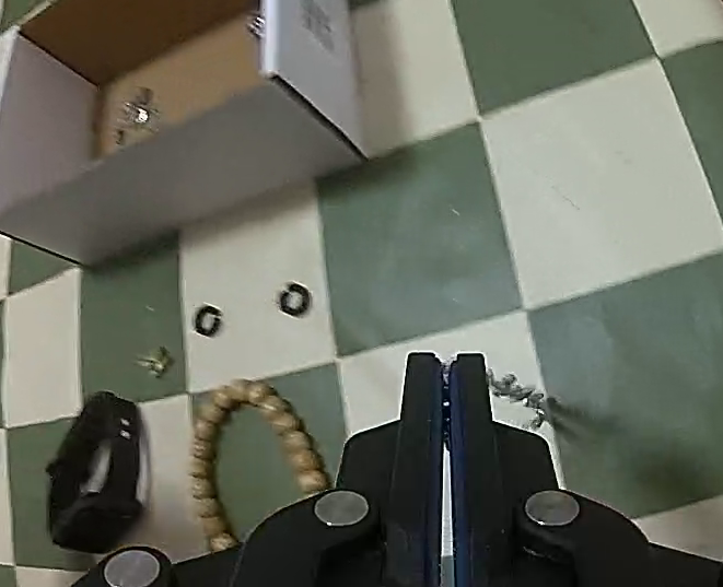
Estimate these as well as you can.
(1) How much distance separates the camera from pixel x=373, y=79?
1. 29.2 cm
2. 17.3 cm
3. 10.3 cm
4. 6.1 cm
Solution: 1
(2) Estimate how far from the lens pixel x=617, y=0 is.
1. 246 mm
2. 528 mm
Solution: 1
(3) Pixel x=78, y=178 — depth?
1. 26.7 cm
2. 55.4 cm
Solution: 1
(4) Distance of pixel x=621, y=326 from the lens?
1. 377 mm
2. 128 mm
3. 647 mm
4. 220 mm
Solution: 4
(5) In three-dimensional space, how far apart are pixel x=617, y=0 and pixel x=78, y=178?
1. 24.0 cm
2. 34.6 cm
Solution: 1
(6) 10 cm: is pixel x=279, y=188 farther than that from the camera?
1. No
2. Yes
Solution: 2
